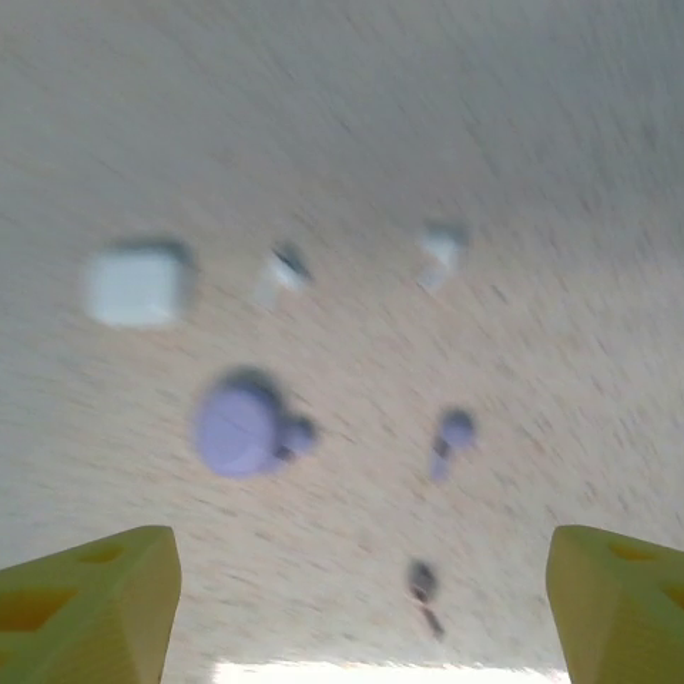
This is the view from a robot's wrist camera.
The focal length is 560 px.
Measured along the camera's axes, the move that sends the small darker earbud at pixel 423,584 to where the purple earbud at pixel 451,435 is comes to 1.4 cm to the right, 7.1 cm up and 0.5 cm forward.
The horizontal direction the white earbud at pixel 282,272 must move in the image to reach the purple earbud at pixel 451,435 is right.
Increasing the gripper's distance from the squarish white case at pixel 140,282 requires a lateral move to the right.
